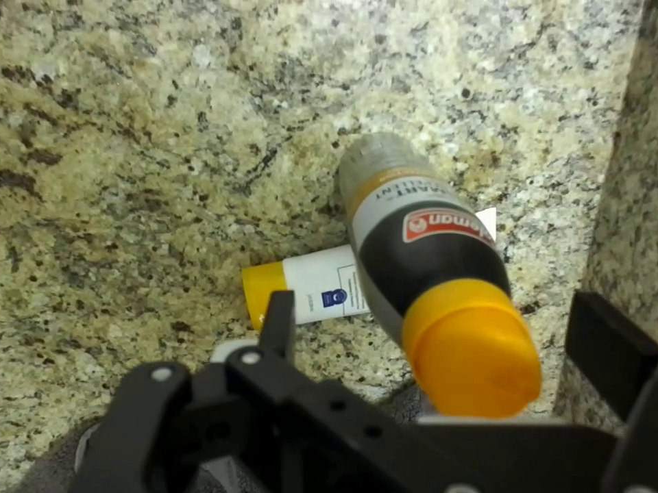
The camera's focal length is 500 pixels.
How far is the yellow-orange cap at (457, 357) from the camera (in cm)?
13.2
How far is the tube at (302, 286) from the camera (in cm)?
30.9
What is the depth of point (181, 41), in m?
0.27
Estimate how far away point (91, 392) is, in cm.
35.6
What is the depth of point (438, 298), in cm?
13.6
